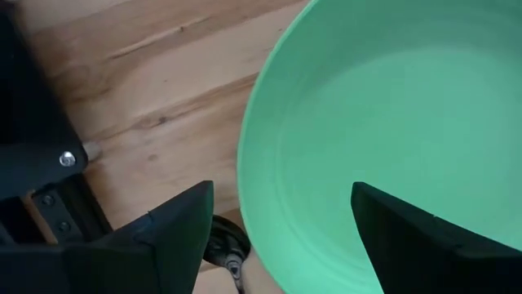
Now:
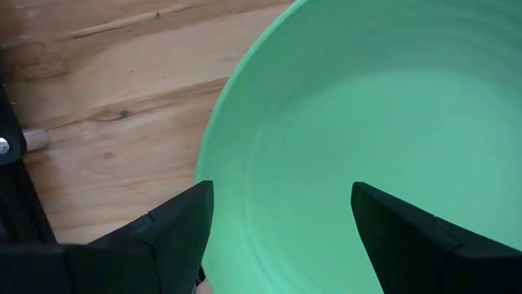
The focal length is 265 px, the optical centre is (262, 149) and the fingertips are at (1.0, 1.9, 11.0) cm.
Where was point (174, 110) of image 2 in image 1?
[206, 111]
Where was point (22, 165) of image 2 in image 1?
[81, 174]
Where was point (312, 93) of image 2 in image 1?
[328, 81]
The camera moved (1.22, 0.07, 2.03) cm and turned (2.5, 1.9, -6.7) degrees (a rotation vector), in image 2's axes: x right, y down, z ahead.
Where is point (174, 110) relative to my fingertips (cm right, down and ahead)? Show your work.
Same point in image 1: (206, 111)
Lens distortion: small
With the camera's turn undone = (206, 111) rotated by (-2.5, -1.9, 6.7) degrees = (201, 116)
Disparity in x = 201 - 174 = 27 px
Pixels from centre = 201 - 262 = -61 px
Depth = (focal length × move right - pixels from centre × move ahead) / disparity = (265 × 1.22 - (-61) × 2.03) / 27 = (323.3 - (-123.83)) / 27 = 447.13 / 27 = 16.6 cm
Right of the camera = (x - centre x) × depth / focal length = (174 - 262) × 16.6 / 265 = -5.5 cm
Down from the camera = (y - centre y) × depth / focal length = (110 - 149) × 16.6 / 265 = -2.4 cm
Offset = (right, down, depth) - fingertips = (-5.5, -2.4, 16.6) - (1.0, 1.9, 11.0) = (-6.5, -4.3, 5.6) cm
Between the fingers? no
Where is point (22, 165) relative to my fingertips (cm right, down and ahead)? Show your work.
Same point in image 1: (81, 174)
Lens distortion: small
With the camera's turn undone = (81, 174) rotated by (-2.5, -1.9, 6.7) degrees = (65, 164)
Disparity in x = 65 - 22 = 43 px
Pixels from centre = 65 - 262 = -197 px
Depth = (focal length × move right - pixels from centre × move ahead) / disparity = (265 × 1.22 - (-197) × 2.03) / 43 = (323.3 - (-399.91)) / 43 = 723.21 / 43 = 16.8 cm
Right of the camera ≈ -15.4 cm
Down from the camera ≈ 1.0 cm
Offset = (right, down, depth) - fingertips = (-15.4, 1.0, 16.8) - (1.0, 1.9, 11.0) = (-16.4, -0.9, 5.8) cm
Between the fingers? no
